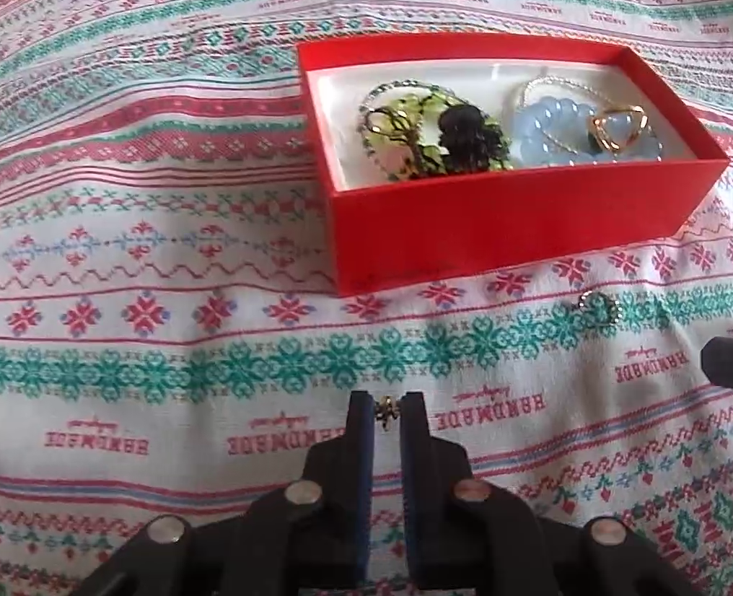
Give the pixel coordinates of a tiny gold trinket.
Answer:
[386, 409]

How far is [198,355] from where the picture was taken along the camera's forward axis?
0.492 ft

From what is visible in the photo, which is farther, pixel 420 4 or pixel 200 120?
pixel 420 4

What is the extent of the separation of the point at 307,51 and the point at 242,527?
17.4 centimetres

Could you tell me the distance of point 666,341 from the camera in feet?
0.51

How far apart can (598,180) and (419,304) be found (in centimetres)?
8.0

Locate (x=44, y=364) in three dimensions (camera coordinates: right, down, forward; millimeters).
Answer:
(-122, 25, 134)

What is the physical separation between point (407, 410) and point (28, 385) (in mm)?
140

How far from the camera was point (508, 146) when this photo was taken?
158mm

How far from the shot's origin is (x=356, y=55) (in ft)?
0.57

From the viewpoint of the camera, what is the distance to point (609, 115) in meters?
0.17

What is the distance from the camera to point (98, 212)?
16.5 centimetres

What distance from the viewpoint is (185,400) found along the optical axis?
14.3 centimetres

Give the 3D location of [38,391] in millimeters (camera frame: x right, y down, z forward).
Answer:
(-123, 35, 130)

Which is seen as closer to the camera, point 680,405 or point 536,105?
point 680,405

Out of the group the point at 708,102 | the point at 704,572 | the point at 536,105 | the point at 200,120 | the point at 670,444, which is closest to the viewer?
the point at 704,572

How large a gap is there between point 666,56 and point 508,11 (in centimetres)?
15.7

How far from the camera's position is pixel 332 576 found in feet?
0.21
